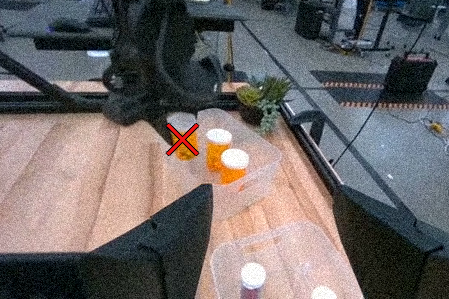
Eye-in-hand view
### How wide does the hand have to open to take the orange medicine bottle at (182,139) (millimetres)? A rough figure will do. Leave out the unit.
35

